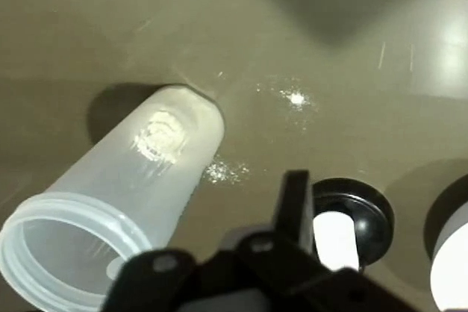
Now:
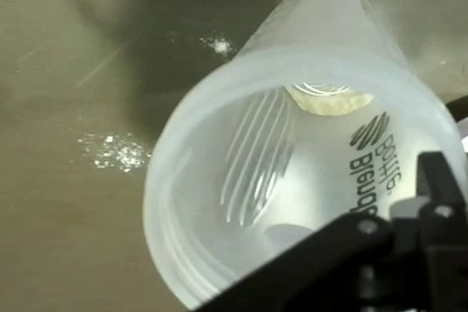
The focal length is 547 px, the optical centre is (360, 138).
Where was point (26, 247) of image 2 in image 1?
hidden
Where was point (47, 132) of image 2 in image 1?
hidden
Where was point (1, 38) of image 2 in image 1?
[130, 73]
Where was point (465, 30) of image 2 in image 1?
out of view
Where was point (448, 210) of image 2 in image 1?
on the gripper
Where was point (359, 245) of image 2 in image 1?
on the gripper
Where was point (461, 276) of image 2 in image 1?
on the gripper
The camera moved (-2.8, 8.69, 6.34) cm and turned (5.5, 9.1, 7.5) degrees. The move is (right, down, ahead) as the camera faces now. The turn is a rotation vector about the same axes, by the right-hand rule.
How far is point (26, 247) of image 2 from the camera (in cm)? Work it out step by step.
In image 1: hidden, so can't triangulate
Depth ≈ 44.6 cm
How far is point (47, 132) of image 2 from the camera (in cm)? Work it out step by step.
In image 1: hidden, so can't triangulate
Depth ≈ 40.5 cm
